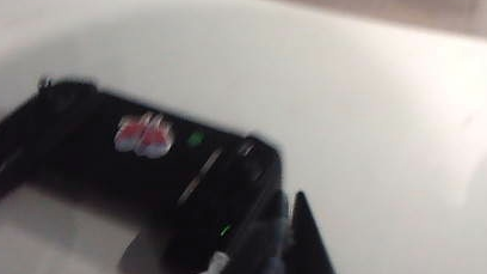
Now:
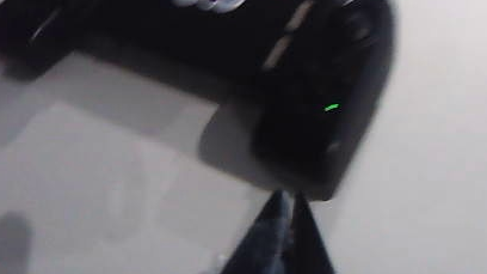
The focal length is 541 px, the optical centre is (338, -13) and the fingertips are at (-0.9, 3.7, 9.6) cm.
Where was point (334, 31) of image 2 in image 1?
[234, 174]
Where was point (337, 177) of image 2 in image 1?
out of view
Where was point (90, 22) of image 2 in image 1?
[48, 159]
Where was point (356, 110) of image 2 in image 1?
[244, 233]
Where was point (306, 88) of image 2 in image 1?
[207, 216]
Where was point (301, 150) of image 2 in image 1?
[197, 263]
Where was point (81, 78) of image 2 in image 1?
[28, 205]
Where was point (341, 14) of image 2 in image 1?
[241, 161]
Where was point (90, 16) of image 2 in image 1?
[48, 154]
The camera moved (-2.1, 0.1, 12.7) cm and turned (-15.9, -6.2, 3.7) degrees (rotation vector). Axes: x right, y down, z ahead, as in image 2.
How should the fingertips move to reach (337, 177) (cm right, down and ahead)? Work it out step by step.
Match in image 1: out of view, so can't triangulate
Estimated depth ≈ 23.2 cm
Right of the camera = (x − centre x) × depth / focal length = (337 − 338) × 23.2 / 541 = 0.0 cm
Down from the camera = (y − centre y) × depth / focal length = (177 − (-13)) × 23.2 / 541 = 8.1 cm
From the fingertips = (right, down, depth) − fingertips = (0.0, 8.1, 23.2) − (-0.9, 3.7, 9.6) = (0.9, 4.4, 13.6) cm
Would the fingertips close on that exact spot? no
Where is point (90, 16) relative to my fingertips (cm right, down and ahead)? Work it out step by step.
Match in image 1: (48, 154)
Lens distortion: small
Corrected for the turn = (48, 154) rotated by (15.9, 6.2, -3.7) degrees = (137, 9)
Shift in x = 137 − 90 = 47 px
Pixels from centre = 137 − 338 = -201 px
Depth = (focal length × move right − pixels from centre × move ahead) / shift = (541 × (-2.1) − (-201) × 12.7) / 47 = (-1136.1 − (-2552.7)) / 47 = 1416.6 / 47 = 30.1 cm
Right of the camera = (x − centre x) × depth / focal length = (90 − 338) × 30.1 / 541 = -13.8 cm
Down from the camera = (y − centre y) × depth / focal length = (16 − (-13)) × 30.1 / 541 = 1.6 cm
From the fingertips = (right, down, depth) − fingertips = (-13.8, 1.6, 30.1) − (-0.9, 3.7, 9.6) = (-12.9, -2.1, 20.5) cm
Would the fingertips close on that exact spot? no
